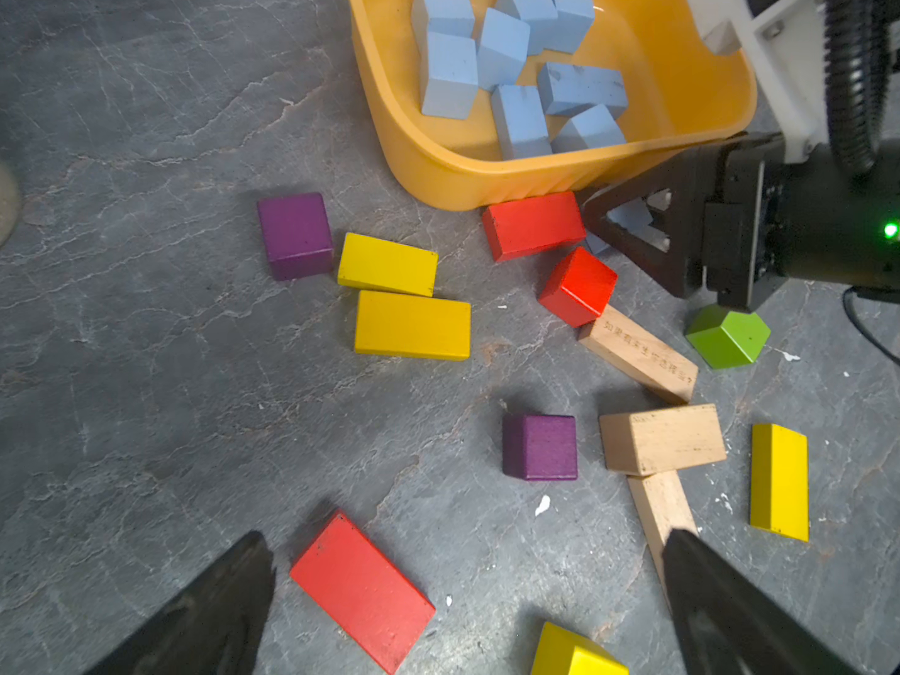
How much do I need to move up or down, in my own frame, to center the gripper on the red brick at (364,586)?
0.097 m down.
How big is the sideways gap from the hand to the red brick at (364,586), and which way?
0.044 m left.
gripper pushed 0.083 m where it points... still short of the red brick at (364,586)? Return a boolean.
False
